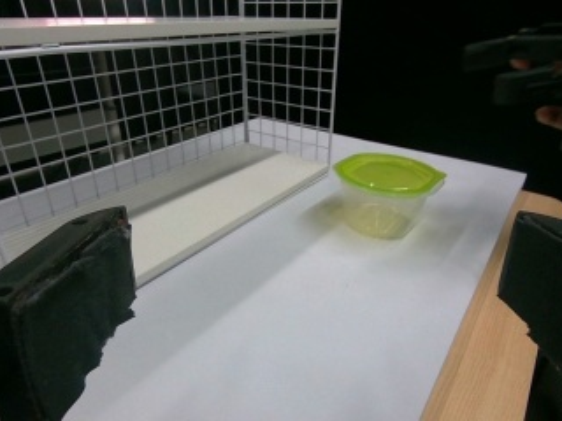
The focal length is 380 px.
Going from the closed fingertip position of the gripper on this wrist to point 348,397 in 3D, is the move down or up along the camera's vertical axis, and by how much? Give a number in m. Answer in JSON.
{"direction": "down", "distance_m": 0.108}

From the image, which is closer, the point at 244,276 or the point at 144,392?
the point at 144,392

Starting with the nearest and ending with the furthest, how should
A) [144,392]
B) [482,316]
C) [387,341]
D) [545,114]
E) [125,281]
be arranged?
1. [125,281]
2. [144,392]
3. [387,341]
4. [482,316]
5. [545,114]

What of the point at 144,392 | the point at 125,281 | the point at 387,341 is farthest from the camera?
the point at 387,341

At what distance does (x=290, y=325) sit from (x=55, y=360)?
0.782 feet

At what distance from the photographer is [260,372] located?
0.249 metres

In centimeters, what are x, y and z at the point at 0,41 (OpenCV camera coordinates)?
(-14.5, -8.8, 19.6)

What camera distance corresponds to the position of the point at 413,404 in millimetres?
232

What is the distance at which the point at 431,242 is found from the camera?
390 mm

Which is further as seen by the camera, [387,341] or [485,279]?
[485,279]

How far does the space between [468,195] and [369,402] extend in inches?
13.67

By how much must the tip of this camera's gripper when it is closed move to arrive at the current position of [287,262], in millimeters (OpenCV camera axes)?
(-4, 41, 243)

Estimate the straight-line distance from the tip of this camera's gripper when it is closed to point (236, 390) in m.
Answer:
0.167

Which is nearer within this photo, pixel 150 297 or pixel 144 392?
pixel 144 392

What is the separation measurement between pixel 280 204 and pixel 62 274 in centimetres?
39.5

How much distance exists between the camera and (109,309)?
3.11 inches

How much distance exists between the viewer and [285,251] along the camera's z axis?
37.2 cm

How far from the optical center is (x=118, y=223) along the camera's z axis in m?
0.083

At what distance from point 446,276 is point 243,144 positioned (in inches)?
14.76

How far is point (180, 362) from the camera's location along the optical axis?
255 mm

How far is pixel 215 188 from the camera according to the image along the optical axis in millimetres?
462

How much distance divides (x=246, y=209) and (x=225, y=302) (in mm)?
135

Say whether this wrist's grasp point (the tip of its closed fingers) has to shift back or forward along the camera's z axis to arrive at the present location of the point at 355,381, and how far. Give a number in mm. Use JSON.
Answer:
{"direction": "forward", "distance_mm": 132}

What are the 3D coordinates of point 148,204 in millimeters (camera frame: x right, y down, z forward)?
(-147, -7, 422)

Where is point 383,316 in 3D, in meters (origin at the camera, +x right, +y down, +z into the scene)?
(0.080, 0.083, 0.297)

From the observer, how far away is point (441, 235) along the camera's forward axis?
15.92 inches

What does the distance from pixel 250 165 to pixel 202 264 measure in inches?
8.29
